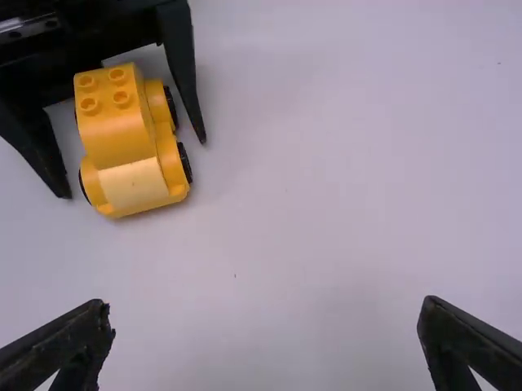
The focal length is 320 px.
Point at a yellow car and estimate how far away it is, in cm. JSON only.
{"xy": [117, 142], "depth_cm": 16.2}
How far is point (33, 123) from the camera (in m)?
0.19
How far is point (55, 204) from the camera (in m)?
0.20
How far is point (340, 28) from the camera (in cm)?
27.5
